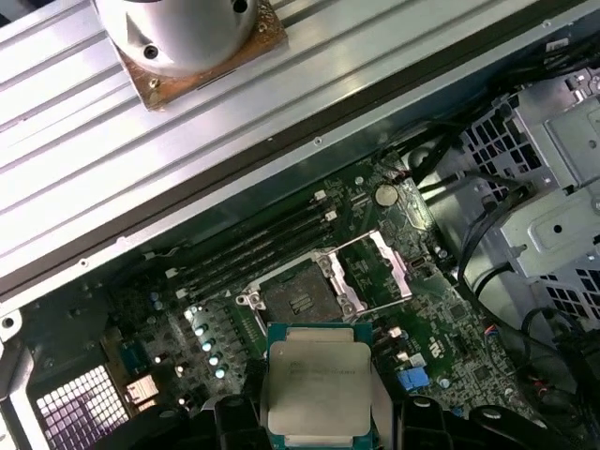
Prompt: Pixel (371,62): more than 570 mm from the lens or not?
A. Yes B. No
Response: B.

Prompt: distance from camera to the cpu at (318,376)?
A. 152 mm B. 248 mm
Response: A.

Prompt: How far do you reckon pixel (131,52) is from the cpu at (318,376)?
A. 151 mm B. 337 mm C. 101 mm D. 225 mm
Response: B.

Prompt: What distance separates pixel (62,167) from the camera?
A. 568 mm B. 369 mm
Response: B.

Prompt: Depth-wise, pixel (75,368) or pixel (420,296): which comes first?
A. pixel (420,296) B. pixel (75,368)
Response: B.

